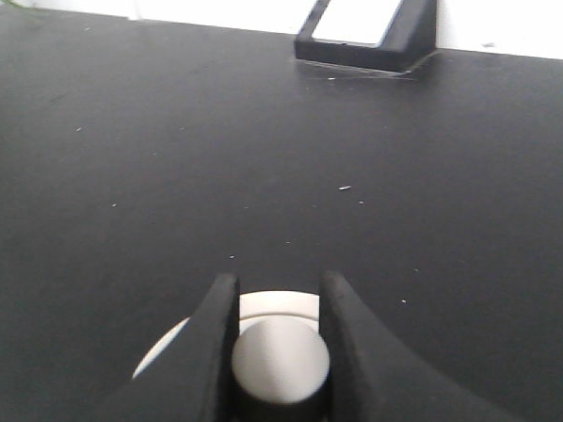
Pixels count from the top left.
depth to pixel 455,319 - 237 mm
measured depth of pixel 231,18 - 734 mm
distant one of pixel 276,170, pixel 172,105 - Pixel 172,105
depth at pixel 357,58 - 524 mm
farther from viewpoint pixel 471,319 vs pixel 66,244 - Pixel 66,244
